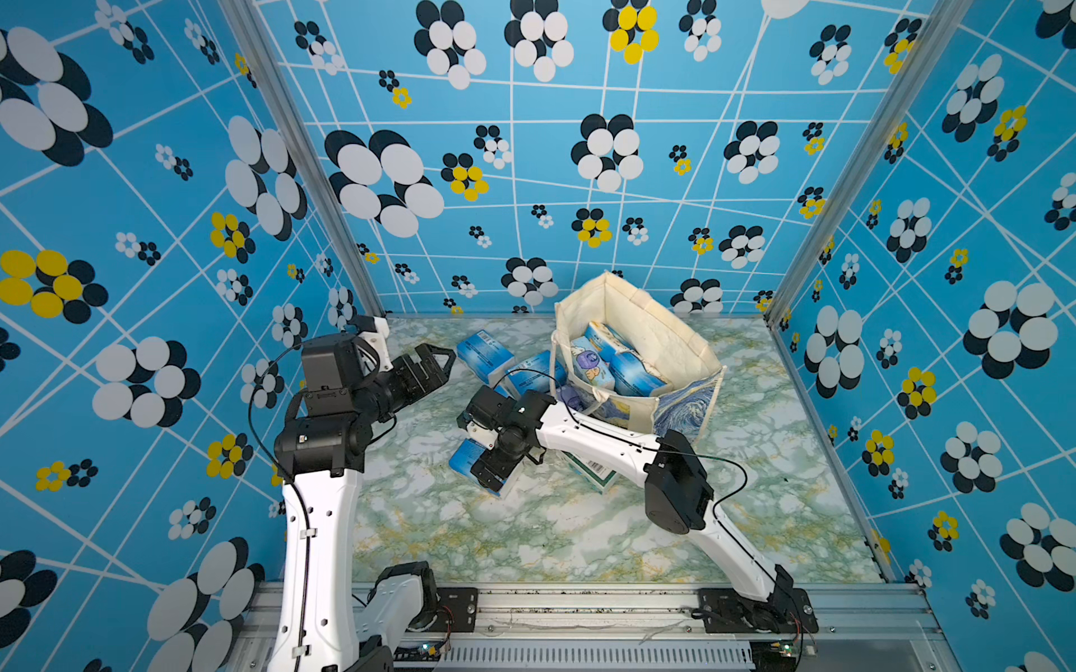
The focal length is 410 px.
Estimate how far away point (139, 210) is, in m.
0.556
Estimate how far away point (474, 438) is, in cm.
79.8
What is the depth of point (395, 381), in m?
0.575
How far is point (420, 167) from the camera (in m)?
0.923
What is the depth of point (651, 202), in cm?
100.0
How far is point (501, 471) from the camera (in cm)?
76.4
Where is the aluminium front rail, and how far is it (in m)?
(514, 612), 0.764 m
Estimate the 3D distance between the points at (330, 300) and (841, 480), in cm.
129.1
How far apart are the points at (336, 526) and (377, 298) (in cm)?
92.2
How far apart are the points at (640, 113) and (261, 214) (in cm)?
76.8
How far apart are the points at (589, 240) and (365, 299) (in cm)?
66.2
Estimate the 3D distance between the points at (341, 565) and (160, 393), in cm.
41.1
